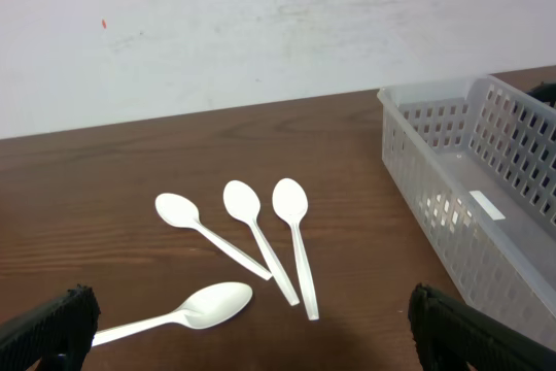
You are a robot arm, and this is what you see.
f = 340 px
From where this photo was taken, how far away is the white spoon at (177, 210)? Somewhere near 37.3 cm.
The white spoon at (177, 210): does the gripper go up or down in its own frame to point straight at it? Go down.
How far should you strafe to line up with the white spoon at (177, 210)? From here, 8.0 cm left.
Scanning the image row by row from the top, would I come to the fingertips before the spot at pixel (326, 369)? Yes.
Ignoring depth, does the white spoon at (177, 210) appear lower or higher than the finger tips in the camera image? The white spoon at (177, 210) is higher in the camera image.
